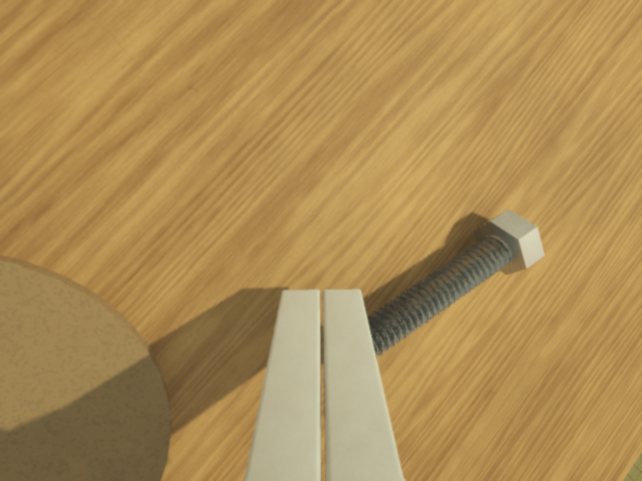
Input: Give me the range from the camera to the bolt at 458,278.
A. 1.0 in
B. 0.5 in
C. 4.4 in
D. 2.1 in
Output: C
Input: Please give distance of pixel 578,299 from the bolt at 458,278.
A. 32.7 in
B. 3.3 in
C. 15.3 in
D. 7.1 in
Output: B
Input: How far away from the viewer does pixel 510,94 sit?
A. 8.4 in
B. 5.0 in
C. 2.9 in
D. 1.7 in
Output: B
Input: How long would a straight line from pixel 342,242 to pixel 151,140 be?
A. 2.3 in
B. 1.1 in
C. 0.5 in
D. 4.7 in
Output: A
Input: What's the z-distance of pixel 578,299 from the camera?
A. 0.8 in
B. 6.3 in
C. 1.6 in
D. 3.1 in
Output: B
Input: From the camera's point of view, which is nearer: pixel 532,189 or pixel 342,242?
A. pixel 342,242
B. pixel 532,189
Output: A
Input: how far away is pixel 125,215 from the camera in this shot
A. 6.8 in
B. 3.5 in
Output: B
